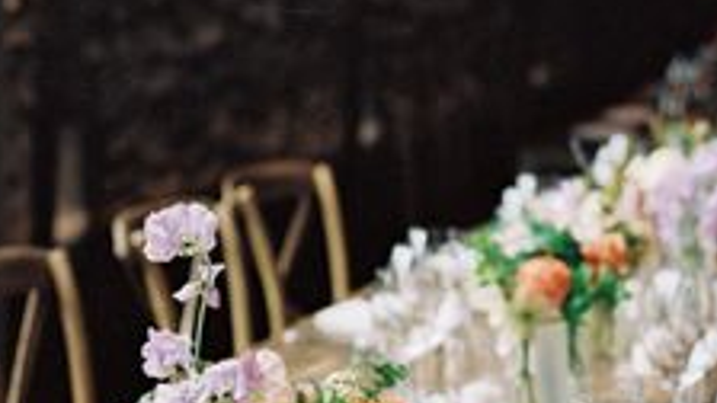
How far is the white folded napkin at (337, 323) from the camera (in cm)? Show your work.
Opposite edges: (310, 322), (371, 322)
Actual size ≈ 11.1 cm
Apparent size = 371 - 310 = 61 px
Focal length ≈ 2570 px
Distance from the camera = focal length × actual size / apparent size = 2570 × 11.1 / 61 = 467.7 cm
